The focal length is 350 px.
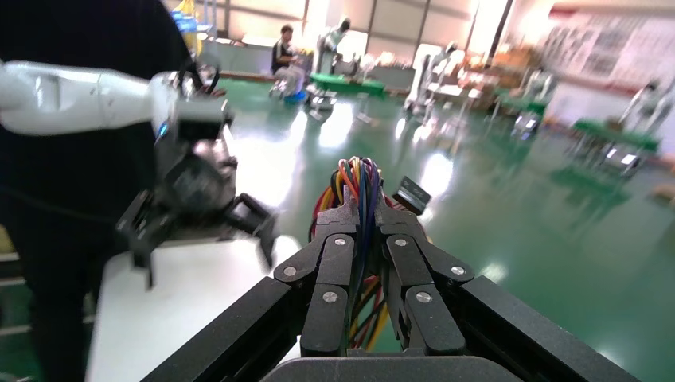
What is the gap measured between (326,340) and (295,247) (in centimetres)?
109.8

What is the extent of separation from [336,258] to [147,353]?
2.712ft

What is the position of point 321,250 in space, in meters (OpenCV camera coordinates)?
(-0.006, 0.018, 0.115)

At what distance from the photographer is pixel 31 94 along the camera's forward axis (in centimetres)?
47.4

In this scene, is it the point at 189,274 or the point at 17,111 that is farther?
the point at 189,274

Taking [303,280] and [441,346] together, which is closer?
[441,346]

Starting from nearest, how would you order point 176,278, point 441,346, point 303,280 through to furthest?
point 441,346 → point 303,280 → point 176,278

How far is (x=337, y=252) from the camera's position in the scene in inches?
4.33

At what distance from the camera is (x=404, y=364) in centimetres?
6.4

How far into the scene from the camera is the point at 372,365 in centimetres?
6.4

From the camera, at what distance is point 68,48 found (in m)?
0.61

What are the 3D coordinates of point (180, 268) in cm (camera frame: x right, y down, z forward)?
(-45.3, 20.9, 98.2)

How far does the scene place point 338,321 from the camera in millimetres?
82

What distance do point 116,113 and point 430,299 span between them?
0.59 metres

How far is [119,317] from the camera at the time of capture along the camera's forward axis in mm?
813

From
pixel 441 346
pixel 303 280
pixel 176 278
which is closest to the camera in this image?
pixel 441 346

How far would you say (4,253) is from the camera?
1.22 meters

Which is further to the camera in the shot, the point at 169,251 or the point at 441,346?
the point at 169,251

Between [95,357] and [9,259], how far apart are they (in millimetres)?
832

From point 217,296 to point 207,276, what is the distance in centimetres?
8.3

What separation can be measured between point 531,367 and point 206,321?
893mm

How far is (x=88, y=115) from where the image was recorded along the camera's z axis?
515 mm

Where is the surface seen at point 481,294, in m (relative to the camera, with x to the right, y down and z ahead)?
(0.037, 0.026, 0.091)
